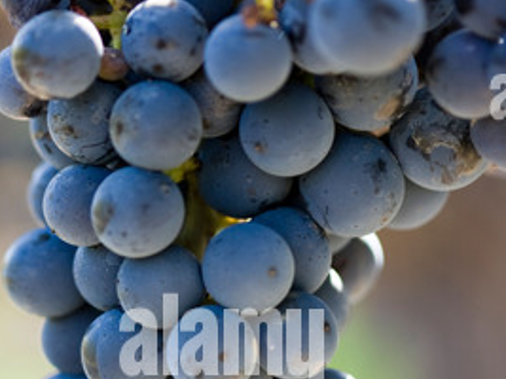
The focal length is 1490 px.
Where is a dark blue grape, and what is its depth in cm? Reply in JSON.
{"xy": [368, 19], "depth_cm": 16.6}
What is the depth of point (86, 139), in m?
0.195
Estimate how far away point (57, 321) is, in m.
0.229
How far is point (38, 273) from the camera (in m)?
0.223
